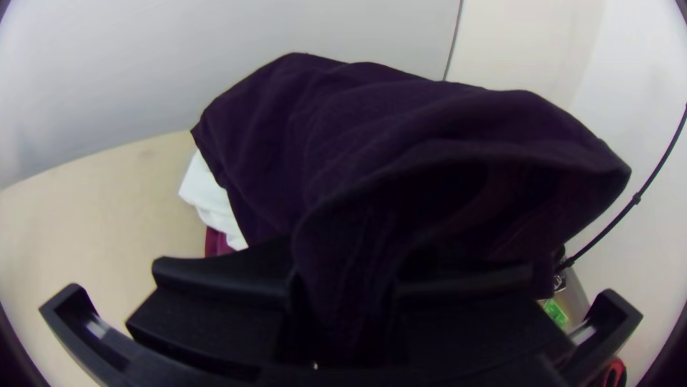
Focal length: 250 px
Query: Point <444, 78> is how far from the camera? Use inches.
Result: 22.0 in
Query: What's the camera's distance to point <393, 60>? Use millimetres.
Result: 490 mm
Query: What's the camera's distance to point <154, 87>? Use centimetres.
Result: 35.5 cm
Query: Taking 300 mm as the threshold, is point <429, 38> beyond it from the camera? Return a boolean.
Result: true
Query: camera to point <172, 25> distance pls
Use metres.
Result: 0.297 m
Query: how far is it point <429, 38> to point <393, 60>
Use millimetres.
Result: 103 mm
